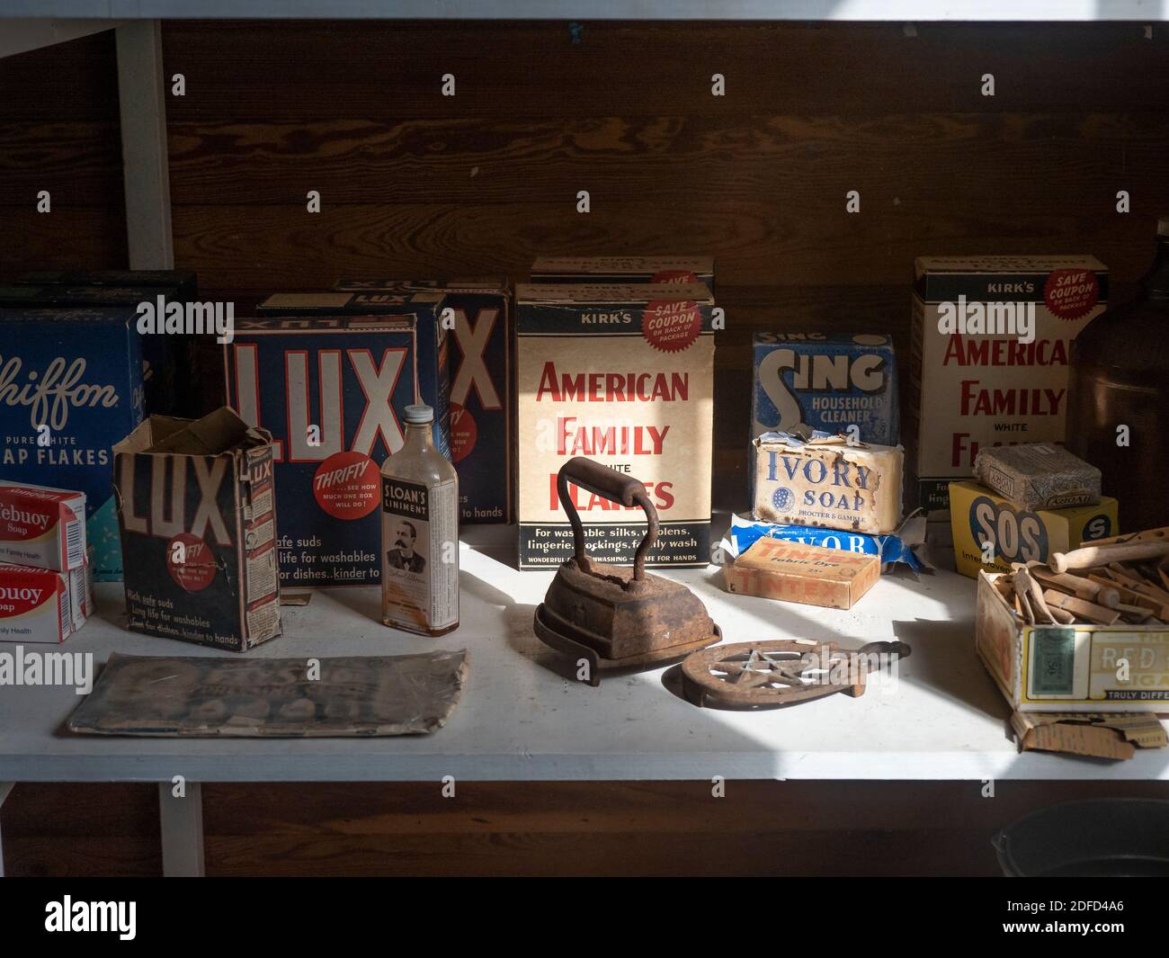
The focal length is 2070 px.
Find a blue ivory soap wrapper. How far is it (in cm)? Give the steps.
Position in the image: (838, 538)
Endpoints: (728, 532), (923, 545)
Size in pixels = √((923 - 728)² + (545 - 532)²) = 195 px
Physical size ≈ 15.2 cm
Distance = focal length · physical size / size in pixels = 2070 · 15.2 / 195 = 161.4 cm
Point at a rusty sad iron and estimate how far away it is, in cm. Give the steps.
Position in the image: (618, 592)
Endpoints: (571, 459), (643, 667)
Size in pixels = √((643 - 571)² + (667 - 459)²) = 220 px
Physical size ≈ 15.7 cm
Distance = focal length · physical size / size in pixels = 2070 · 15.7 / 220 = 147.7 cm
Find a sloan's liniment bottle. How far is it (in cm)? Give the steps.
Position in the image: (419, 533)
Endpoints: (419, 405), (421, 634)
Size in pixels = √((421 - 419)² + (634 - 405)²) = 229 px
Physical size ≈ 16.7 cm
Distance = focal length · physical size / size in pixels = 2070 · 16.7 / 229 = 151.0 cm
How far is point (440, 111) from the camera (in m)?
1.775
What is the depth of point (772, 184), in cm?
178.9
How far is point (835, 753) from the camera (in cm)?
134.5
